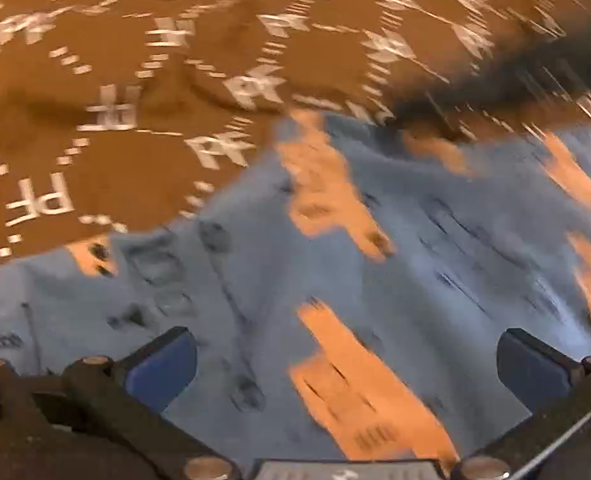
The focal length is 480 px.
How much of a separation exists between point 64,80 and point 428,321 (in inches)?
8.75

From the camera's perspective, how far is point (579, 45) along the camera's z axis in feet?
0.493

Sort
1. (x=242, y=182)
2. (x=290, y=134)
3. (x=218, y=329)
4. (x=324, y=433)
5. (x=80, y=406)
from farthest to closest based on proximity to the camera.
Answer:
(x=290, y=134), (x=242, y=182), (x=218, y=329), (x=324, y=433), (x=80, y=406)

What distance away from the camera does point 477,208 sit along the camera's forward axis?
27.0 centimetres

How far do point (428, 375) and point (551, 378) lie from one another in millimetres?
99

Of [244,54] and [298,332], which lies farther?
[244,54]

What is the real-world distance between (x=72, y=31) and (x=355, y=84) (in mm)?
182

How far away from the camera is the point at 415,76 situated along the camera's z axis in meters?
0.309

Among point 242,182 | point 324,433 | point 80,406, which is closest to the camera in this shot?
point 80,406

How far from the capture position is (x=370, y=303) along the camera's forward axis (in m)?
0.217

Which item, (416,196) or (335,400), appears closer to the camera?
(335,400)

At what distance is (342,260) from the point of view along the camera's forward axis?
0.762 feet

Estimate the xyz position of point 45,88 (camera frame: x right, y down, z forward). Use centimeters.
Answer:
(-13.2, -7.6, 21.3)

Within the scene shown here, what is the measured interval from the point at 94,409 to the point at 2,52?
0.214 m

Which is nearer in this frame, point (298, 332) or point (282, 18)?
point (298, 332)

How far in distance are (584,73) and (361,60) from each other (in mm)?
172

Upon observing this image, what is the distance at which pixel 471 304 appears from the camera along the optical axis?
0.219m

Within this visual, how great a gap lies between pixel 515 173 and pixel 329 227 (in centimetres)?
14.8

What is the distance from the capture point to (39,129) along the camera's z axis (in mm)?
214

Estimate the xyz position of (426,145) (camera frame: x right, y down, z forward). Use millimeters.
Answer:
(85, -62, 295)

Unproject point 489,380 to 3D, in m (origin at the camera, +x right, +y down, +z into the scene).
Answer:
(0.083, 0.063, 0.188)

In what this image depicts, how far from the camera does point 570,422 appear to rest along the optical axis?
66mm

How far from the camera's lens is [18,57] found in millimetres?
206
